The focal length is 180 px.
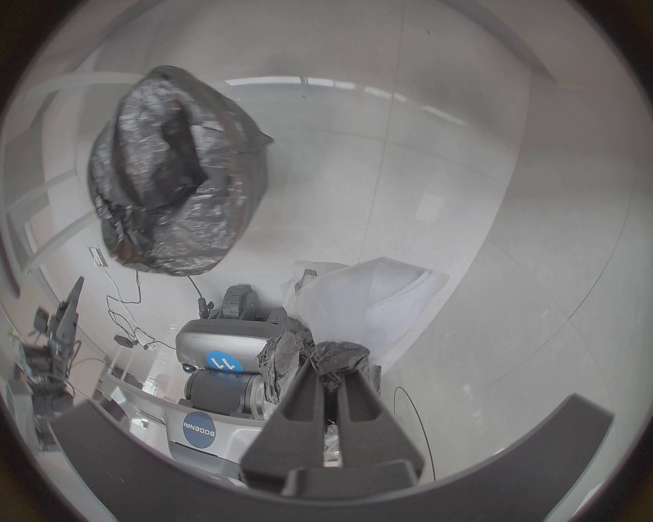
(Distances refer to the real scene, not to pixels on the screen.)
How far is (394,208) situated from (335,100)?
29.0 cm

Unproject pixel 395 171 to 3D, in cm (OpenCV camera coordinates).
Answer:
(16.8, -21.3, 37.9)

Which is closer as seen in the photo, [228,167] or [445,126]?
[228,167]

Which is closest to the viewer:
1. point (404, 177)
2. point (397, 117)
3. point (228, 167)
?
point (228, 167)

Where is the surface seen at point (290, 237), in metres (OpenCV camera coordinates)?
(-0.092, -0.064, 0.462)

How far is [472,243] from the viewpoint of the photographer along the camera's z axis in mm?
510

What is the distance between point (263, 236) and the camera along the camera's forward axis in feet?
1.495

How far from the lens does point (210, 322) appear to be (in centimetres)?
40.7

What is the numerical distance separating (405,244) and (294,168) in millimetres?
374

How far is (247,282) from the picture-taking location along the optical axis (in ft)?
1.777

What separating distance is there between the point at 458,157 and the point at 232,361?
0.771m

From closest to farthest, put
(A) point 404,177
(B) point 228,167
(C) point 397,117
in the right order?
(B) point 228,167 → (C) point 397,117 → (A) point 404,177

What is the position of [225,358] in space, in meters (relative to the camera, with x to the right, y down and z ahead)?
(-0.243, 0.239, 0.363)

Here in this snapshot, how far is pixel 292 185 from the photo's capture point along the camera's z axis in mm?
390

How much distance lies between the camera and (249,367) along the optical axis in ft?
1.200

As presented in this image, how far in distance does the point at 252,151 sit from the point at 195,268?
15.8 cm

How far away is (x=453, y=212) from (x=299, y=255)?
47.5 centimetres

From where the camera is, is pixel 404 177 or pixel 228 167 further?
pixel 404 177

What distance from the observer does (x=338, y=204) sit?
0.420 m

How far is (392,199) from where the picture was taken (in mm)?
420

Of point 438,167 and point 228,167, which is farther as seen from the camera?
point 438,167

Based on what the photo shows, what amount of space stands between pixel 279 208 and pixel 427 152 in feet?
1.280

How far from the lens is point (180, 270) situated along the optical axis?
0.629 feet
